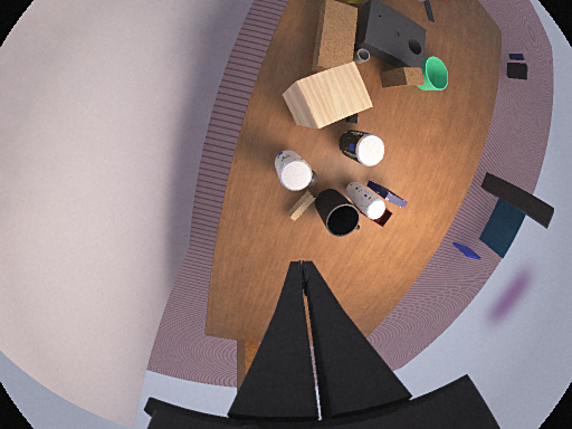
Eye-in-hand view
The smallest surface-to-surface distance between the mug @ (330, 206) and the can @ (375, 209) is 1 cm.
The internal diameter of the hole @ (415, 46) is 5 cm.
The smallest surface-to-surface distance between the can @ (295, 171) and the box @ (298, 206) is 6 cm.
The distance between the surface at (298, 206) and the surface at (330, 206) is 9 cm.
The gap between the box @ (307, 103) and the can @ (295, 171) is 7 cm.
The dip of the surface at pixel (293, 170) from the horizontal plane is 0 degrees.
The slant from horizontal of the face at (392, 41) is 1 degree.
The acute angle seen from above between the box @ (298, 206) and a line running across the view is 49 degrees.
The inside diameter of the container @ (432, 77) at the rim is 9 cm.
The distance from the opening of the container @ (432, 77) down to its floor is 6 cm.
